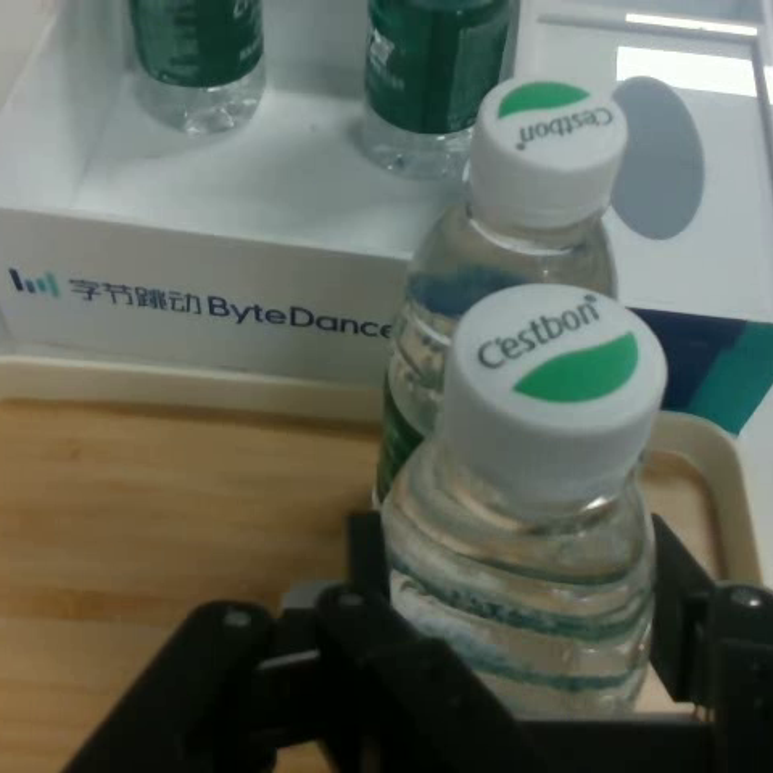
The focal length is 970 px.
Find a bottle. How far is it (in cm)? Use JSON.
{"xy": [200, 47], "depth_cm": 43.9}
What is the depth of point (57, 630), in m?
0.340
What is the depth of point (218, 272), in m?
0.359
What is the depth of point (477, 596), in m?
0.162
